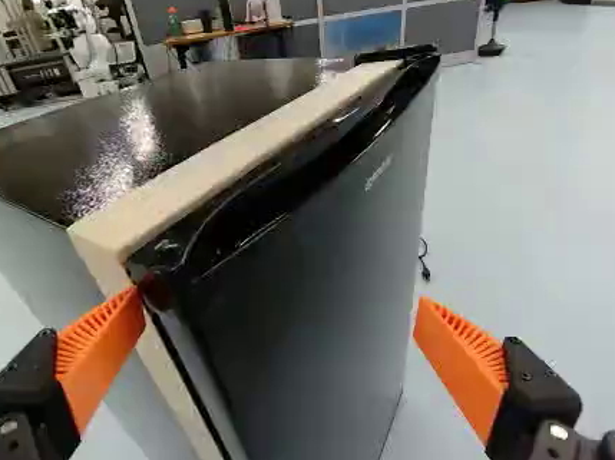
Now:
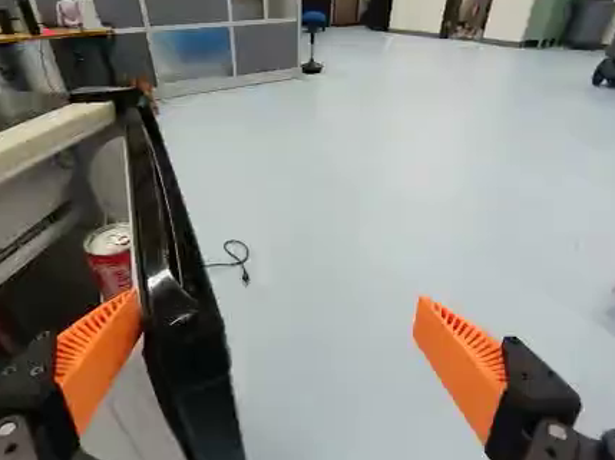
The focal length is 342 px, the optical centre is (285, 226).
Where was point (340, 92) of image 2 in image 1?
[529, 76]
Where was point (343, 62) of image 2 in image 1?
[530, 42]
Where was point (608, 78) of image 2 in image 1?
out of view
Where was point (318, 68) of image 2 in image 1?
[499, 49]
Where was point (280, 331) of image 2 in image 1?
hidden
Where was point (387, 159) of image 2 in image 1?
[605, 157]
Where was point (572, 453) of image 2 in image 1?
on the gripper
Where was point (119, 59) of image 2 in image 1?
[294, 51]
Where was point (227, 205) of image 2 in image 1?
hidden
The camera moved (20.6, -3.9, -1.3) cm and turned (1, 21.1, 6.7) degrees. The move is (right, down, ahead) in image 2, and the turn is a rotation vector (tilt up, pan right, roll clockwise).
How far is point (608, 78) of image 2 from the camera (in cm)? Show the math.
Same point in image 1: out of view, so can't triangulate
Estimated depth ≈ 373.3 cm
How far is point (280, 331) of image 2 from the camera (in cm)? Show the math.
Same point in image 1: hidden, so can't triangulate
Estimated depth ≈ 112.8 cm
